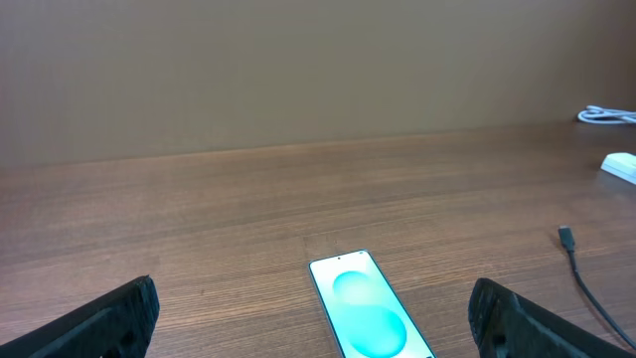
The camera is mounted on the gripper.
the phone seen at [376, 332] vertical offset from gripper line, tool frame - down by 161 mm
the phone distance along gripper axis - 115 mm
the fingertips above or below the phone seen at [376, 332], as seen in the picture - above
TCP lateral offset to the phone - right by 49 mm
